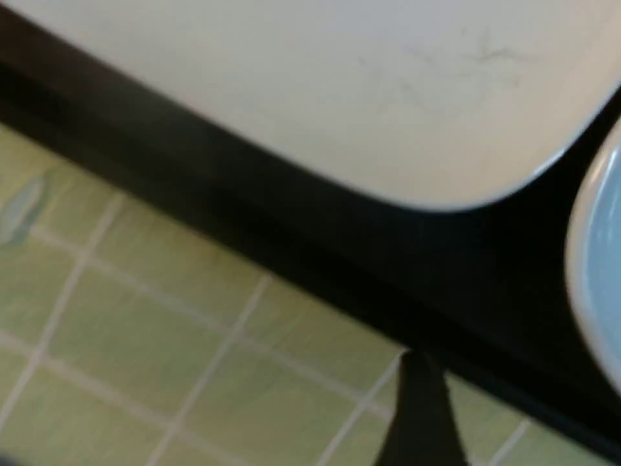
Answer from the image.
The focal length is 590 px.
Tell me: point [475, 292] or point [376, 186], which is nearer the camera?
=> Pretty sure it's point [376, 186].
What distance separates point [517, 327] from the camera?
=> Roughly 16.9 centimetres from the viewpoint.
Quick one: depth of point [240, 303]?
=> Around 17.9 centimetres.
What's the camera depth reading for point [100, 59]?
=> 14.6 centimetres, roughly.
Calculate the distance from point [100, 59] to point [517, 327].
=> About 13.3 centimetres.
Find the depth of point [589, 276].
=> That's 14.1 centimetres.
